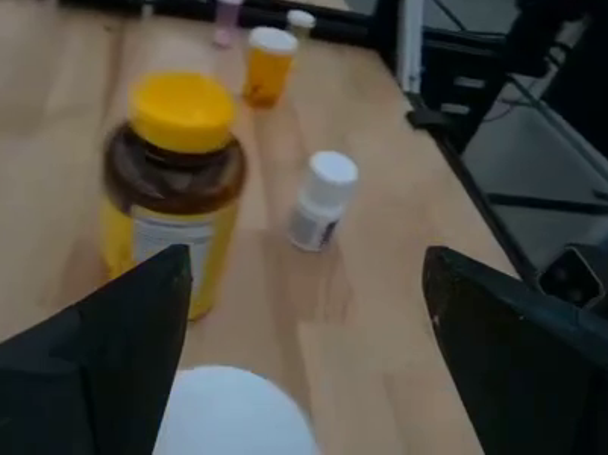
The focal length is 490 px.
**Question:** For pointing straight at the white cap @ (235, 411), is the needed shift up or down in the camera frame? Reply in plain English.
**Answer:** In the picture, down.

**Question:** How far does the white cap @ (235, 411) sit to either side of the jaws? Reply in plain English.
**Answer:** Maybe 2 cm to the left.

